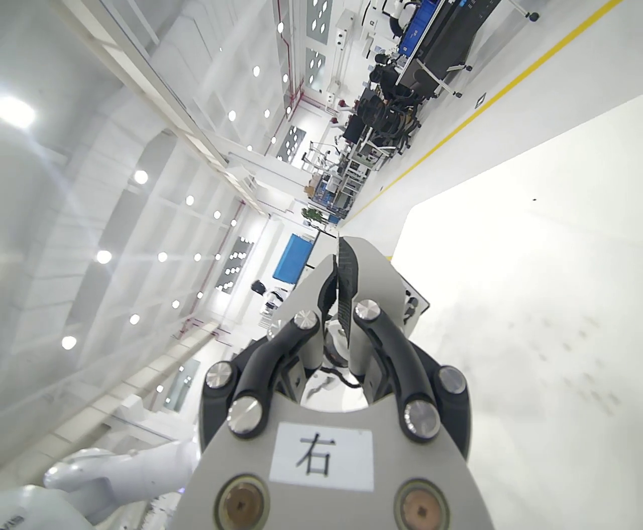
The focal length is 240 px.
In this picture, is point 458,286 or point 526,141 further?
point 526,141

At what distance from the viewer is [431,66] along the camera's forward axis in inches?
107.69

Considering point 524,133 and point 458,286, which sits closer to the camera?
point 458,286

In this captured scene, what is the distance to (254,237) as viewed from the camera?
6.35 m

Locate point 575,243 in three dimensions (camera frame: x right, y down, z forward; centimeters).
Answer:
(25.0, -0.8, 22.3)

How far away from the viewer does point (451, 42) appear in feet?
7.79

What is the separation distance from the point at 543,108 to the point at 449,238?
1616mm

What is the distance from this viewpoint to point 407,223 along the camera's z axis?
2.231ft

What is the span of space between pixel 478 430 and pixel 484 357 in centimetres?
7.9

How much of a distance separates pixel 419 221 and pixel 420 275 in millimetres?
171

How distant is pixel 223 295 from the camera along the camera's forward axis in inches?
241.20

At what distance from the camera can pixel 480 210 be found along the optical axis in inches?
15.44

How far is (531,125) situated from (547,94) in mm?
204

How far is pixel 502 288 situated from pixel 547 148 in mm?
197

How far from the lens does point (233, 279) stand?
619.1 centimetres

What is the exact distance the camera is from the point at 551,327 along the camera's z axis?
215 millimetres

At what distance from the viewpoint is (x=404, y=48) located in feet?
8.46

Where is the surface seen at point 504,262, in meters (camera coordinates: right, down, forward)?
(0.234, 0.014, 0.303)

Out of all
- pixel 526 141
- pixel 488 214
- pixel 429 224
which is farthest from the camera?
pixel 526 141

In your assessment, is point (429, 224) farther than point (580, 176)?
Yes

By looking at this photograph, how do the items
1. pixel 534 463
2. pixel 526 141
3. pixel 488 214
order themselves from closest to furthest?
pixel 534 463 < pixel 488 214 < pixel 526 141

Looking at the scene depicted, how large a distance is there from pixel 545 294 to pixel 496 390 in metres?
0.11

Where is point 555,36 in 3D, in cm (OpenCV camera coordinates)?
(155.3, -144.0, 139.7)
